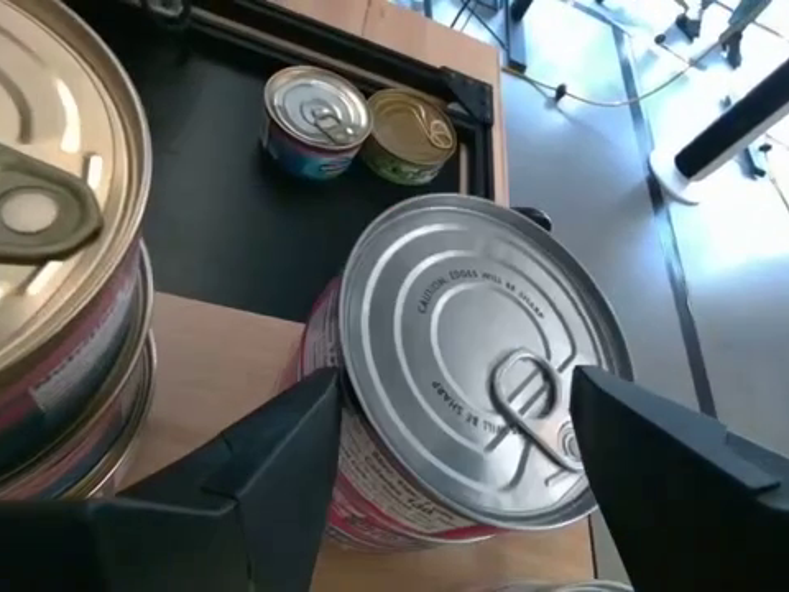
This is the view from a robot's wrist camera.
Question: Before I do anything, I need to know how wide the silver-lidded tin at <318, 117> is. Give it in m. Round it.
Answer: 0.08 meters

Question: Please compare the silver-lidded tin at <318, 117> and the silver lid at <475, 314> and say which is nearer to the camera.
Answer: The silver lid

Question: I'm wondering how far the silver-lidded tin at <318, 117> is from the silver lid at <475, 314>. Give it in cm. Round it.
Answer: 33 centimeters

